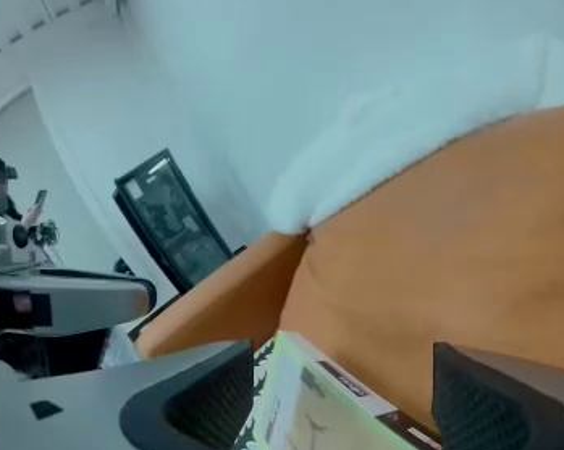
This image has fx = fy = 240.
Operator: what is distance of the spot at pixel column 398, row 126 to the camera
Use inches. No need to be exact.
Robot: 10 in
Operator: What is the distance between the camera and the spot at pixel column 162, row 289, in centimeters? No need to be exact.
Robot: 207 cm
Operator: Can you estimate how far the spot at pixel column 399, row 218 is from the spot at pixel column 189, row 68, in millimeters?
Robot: 1377 mm
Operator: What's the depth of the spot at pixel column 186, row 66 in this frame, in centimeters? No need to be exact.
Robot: 117 cm
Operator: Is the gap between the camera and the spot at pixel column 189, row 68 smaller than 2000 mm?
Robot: yes
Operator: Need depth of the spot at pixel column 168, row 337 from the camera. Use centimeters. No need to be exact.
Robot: 44 cm
